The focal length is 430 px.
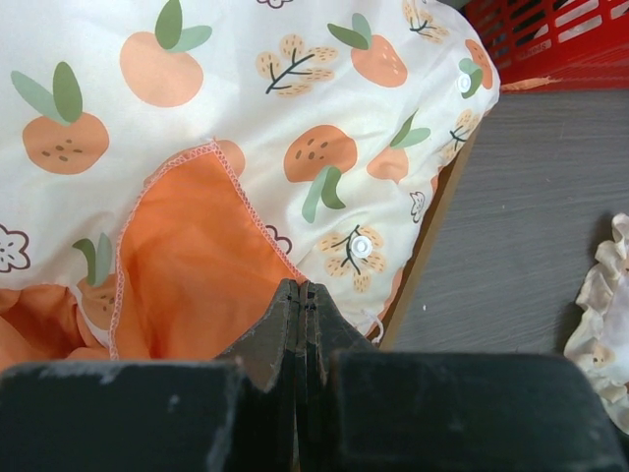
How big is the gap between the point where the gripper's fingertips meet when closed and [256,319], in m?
0.04

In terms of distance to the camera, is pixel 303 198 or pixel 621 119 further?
pixel 621 119

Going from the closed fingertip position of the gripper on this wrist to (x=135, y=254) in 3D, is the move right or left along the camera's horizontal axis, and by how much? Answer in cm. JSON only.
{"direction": "left", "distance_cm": 7.8}

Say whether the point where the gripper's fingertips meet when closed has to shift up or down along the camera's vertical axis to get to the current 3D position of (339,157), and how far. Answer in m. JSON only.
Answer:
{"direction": "up", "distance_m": 0.061}

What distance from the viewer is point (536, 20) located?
42.3 cm

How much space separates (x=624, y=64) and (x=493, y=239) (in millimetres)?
228

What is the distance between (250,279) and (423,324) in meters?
0.32

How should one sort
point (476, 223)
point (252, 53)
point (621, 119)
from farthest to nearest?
point (621, 119) > point (476, 223) > point (252, 53)

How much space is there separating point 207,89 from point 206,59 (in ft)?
0.05

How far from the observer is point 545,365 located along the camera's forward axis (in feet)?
0.11

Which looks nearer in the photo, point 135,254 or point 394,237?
point 135,254

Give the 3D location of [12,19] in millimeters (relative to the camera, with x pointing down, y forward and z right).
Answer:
(-90, 174, -126)

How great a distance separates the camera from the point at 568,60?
0.41 m

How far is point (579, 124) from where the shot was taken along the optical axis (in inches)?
23.79

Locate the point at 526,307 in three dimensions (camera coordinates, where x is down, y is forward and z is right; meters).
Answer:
(0.089, 0.530, 0.265)

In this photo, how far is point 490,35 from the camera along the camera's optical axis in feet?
1.57

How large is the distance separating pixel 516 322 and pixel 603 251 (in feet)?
0.60

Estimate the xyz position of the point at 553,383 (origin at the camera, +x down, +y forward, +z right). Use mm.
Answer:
(12, 33, 19)

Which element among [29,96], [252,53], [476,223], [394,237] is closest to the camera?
[29,96]

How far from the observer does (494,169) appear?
1.717 feet

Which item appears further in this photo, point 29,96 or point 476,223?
point 476,223

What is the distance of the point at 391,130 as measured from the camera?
245mm

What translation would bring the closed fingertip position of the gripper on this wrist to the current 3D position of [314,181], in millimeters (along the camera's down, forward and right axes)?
(-47, 75, 4)

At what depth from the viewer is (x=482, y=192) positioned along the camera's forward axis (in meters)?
0.51

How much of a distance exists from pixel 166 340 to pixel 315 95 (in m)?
0.14

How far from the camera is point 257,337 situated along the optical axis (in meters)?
0.09
